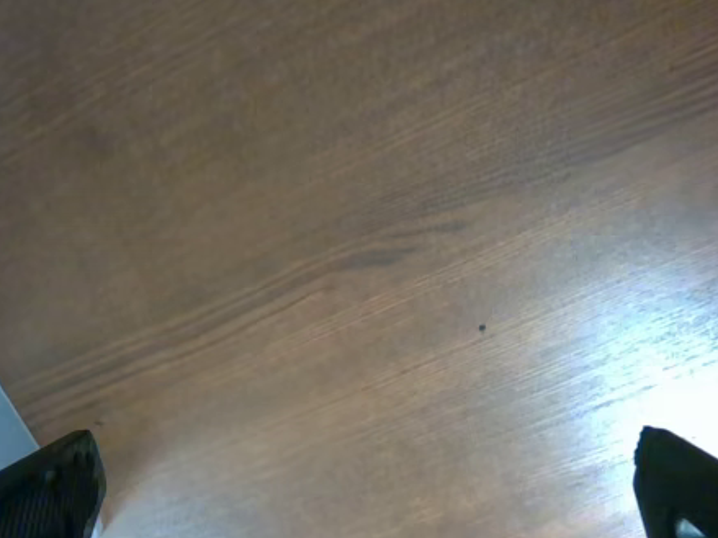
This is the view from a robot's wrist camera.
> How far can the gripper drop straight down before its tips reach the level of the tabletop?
0.26 m.
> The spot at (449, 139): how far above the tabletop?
0.00 m.
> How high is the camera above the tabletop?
0.35 m.
